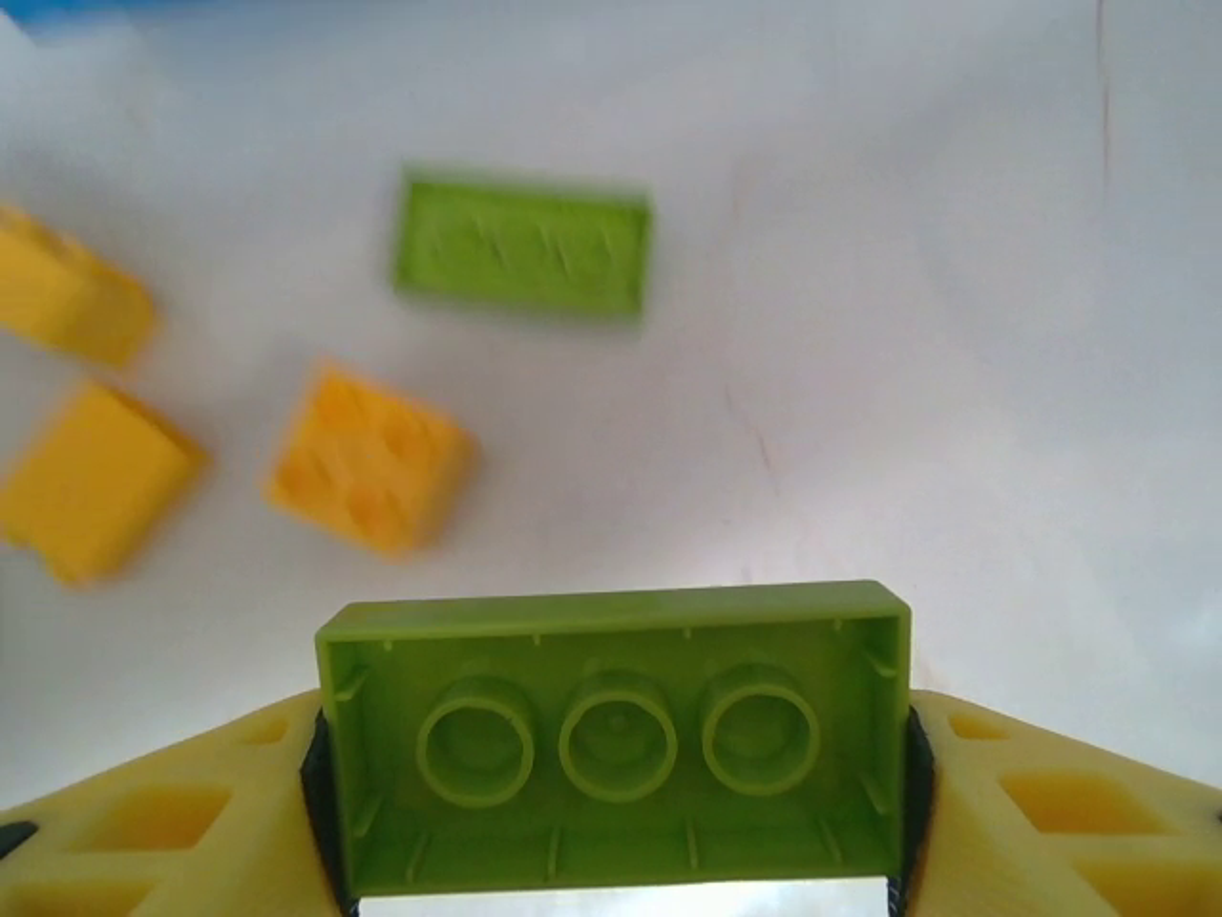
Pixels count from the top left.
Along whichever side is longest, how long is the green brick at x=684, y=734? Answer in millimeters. 63 mm
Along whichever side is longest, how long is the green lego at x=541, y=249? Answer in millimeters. 62 mm
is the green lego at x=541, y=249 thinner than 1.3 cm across no
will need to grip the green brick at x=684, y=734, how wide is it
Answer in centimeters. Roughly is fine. 3 cm
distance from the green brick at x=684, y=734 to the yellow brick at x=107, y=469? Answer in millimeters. 161 mm
